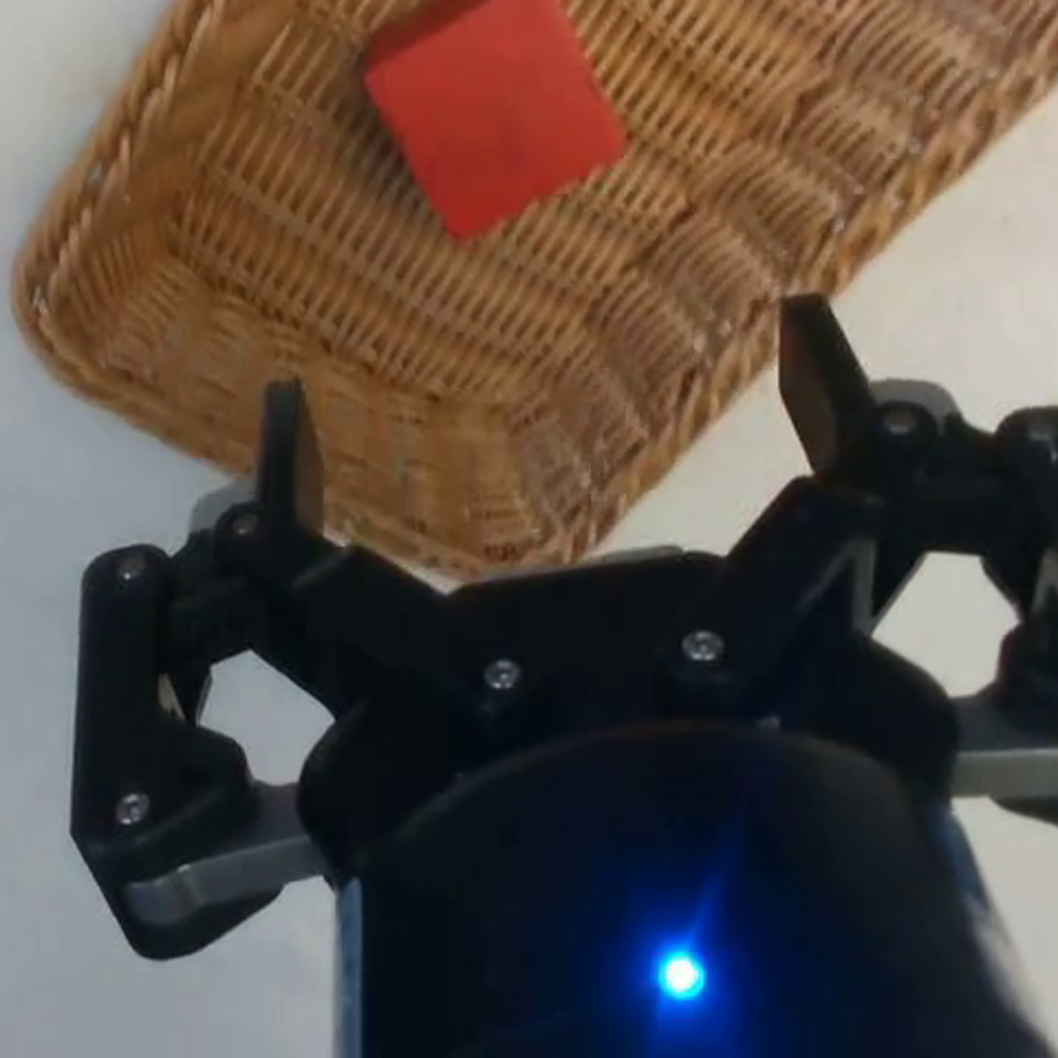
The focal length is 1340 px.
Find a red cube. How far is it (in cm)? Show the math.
Pixel: (488, 93)
Edges: (403, 146), (579, 51)
Apparent size = √((579 - 403)² + (146 - 51)²) = 200 px
Real size ≈ 4.6 cm
Depth = focal length · real size / apparent size = 1340 · 4.6 / 200 = 30.8 cm
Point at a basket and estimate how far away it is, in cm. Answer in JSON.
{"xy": [236, 236], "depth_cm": 40.1}
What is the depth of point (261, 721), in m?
0.545
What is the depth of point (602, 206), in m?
0.396
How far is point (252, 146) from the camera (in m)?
0.385
